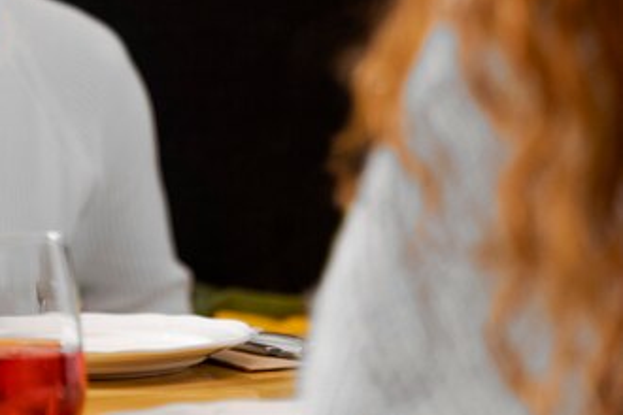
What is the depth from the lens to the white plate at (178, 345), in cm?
179.3
